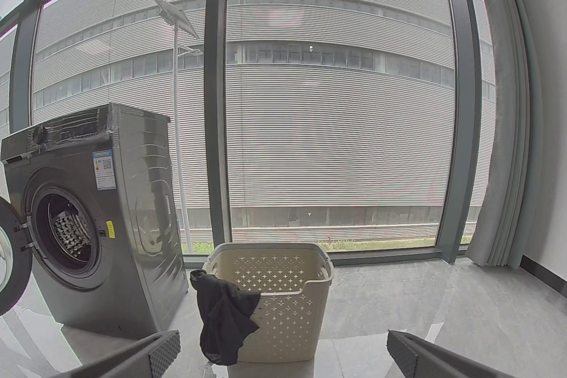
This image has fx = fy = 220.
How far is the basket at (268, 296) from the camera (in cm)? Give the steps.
Physical size ≈ 41.7 cm
Edges: (268, 243), (268, 362)
Size in pixels = 362 − 243 = 119 px
Distance from the camera = focal length × physical size / size in pixels = 220 × 41.7 / 119 = 77.1 cm
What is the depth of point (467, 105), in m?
0.99
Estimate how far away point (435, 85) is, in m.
1.04
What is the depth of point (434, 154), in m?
1.18
